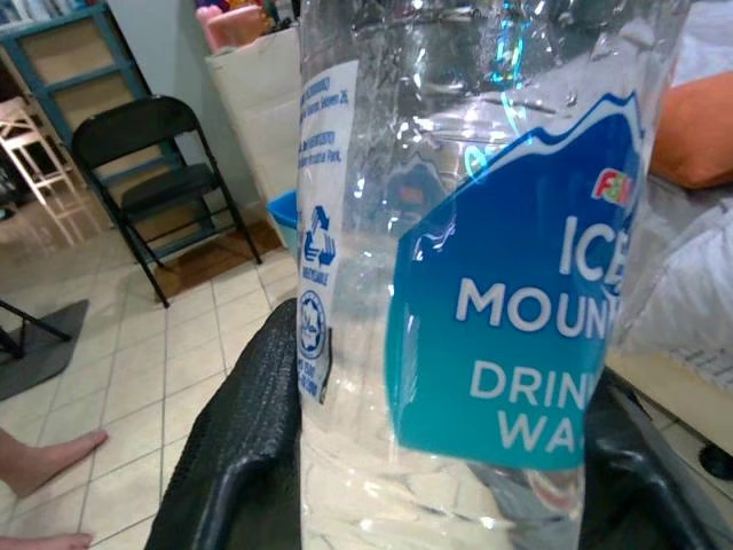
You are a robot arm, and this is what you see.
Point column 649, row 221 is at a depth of twenty-seven inches.
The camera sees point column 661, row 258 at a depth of twenty-five inches.
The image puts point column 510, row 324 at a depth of two inches.
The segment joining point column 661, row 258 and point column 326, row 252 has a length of twenty-eight inches.
